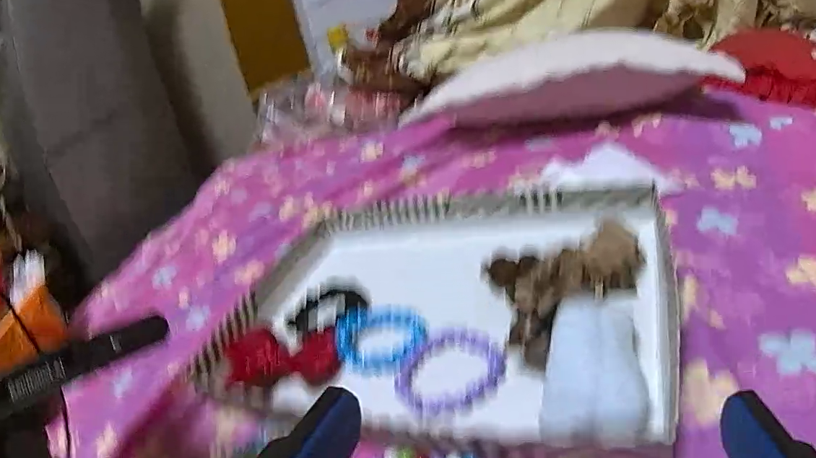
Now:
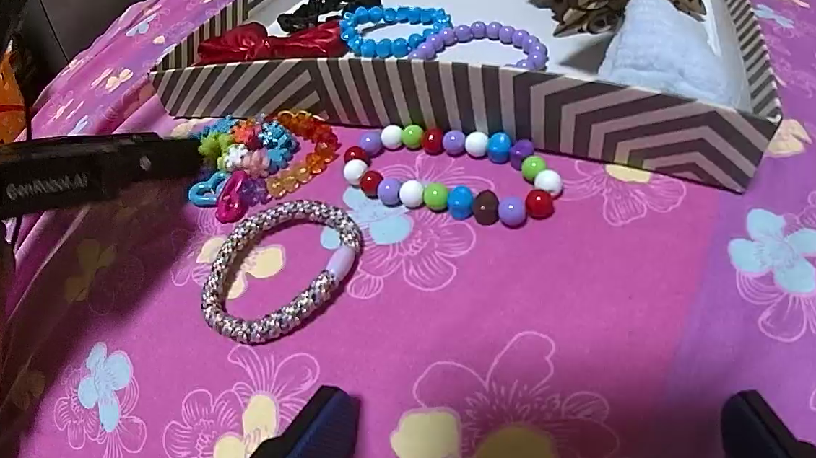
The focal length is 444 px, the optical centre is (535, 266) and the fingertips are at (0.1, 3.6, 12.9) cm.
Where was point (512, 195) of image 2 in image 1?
out of view
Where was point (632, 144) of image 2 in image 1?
[569, 456]
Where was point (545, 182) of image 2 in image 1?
out of view
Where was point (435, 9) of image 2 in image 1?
[412, 311]
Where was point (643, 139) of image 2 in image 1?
out of view
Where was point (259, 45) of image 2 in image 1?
[273, 359]
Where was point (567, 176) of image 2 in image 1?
out of view
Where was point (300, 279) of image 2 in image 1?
out of view
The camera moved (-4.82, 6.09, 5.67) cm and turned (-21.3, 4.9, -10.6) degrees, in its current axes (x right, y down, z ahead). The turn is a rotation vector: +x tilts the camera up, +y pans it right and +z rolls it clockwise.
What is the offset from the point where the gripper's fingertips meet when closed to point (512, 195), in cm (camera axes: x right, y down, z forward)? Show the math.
Match in image 1: out of view, so can't triangulate
Depth ≈ 15.8 cm
Right of the camera = (x − centre x) × depth ÷ focal length = (512 − 535) × 15.8 ÷ 444 = -0.8 cm
Down from the camera = (y − centre y) × depth ÷ focal length = (195 − 266) × 15.8 ÷ 444 = -2.5 cm
Offset = (right, down, depth) − fingertips = (-0.8, -2.5, 15.8) − (0.1, 3.6, 12.9) = (-0.9, -6.1, 2.9) cm
Between the fingers? no
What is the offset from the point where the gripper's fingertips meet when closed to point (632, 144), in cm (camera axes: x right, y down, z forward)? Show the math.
Match in image 1: (569, 456)
Lens distortion: too large to triangulate
Depth ≈ 15.6 cm
Right of the camera ≈ 3.6 cm
Down from the camera ≈ -4.5 cm
Offset = (right, down, depth) − fingertips = (3.6, -4.5, 15.6) − (0.1, 3.6, 12.9) = (3.5, -8.1, 2.7) cm
Between the fingers? no
